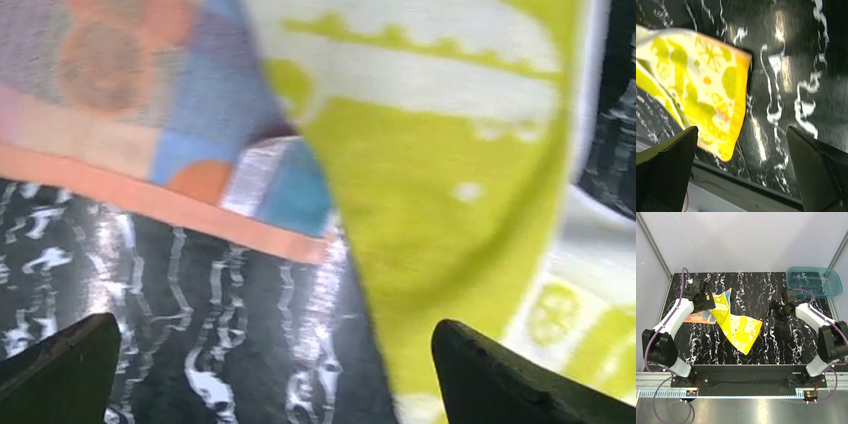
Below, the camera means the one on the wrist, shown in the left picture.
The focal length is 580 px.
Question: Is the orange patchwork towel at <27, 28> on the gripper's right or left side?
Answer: Left

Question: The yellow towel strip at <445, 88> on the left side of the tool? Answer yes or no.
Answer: No

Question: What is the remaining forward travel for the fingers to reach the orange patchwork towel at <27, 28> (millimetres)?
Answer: 142mm

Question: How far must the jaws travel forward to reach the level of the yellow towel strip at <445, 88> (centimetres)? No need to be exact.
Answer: 12cm

